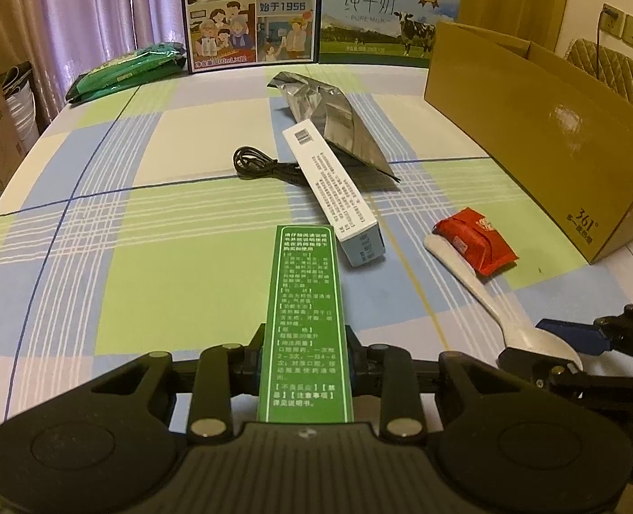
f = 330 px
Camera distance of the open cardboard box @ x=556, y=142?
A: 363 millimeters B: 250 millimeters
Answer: B
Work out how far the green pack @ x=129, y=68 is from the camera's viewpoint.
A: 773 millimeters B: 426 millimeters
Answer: B
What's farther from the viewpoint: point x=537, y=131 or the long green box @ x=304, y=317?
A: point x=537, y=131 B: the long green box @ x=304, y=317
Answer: A
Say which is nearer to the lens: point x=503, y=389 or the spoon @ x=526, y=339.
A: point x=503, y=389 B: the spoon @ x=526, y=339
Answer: A
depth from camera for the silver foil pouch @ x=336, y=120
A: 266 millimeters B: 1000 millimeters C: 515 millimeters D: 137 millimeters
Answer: A
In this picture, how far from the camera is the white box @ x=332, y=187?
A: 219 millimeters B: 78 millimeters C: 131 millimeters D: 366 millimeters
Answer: A
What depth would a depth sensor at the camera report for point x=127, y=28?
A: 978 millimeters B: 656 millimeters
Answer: A
